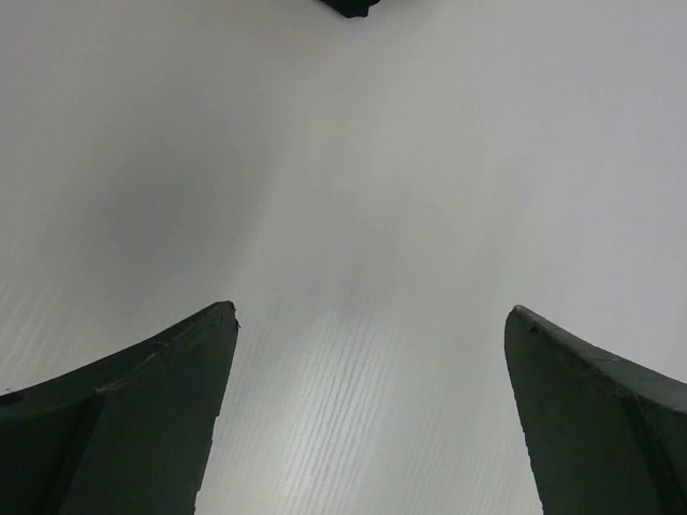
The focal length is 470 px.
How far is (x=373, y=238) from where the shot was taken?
28.4 cm

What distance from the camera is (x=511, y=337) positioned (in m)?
0.14

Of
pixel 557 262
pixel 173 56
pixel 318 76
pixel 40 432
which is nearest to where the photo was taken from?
pixel 40 432

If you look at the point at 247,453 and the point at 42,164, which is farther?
the point at 247,453

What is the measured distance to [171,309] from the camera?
0.24 metres

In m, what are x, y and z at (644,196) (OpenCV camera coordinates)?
(0.251, -0.051, 0.372)

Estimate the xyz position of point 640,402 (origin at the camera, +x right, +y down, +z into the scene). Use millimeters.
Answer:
(48, 24, 72)

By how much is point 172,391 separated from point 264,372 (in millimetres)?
157

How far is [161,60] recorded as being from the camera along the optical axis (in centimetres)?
24.5

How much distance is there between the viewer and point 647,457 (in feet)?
0.23

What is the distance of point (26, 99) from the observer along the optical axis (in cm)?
22.4

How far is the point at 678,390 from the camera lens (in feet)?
0.26

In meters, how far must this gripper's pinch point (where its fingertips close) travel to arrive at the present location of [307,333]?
0.12

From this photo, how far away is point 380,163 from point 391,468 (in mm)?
189

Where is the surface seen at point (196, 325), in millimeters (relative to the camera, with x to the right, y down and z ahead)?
(-39, 18, 125)

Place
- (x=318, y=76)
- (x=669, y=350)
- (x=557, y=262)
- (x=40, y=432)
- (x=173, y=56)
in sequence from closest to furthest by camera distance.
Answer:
(x=40, y=432) < (x=173, y=56) < (x=318, y=76) < (x=557, y=262) < (x=669, y=350)

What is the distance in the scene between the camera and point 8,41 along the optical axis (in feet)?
0.73

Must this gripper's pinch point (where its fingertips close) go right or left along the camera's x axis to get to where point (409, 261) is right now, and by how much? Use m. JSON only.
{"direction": "right", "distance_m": 0.035}

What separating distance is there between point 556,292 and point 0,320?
33.5 cm

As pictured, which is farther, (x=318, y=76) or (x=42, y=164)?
(x=318, y=76)

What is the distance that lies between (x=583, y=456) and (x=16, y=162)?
0.25 m

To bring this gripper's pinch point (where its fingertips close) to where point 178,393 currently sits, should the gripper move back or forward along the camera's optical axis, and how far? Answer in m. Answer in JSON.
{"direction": "back", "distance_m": 0.040}

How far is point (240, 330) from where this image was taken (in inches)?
10.04

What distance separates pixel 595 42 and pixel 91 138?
365mm

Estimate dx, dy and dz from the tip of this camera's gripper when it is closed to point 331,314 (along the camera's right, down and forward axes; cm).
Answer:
(-1.4, 1.4, 12.4)

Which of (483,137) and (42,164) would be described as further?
(483,137)
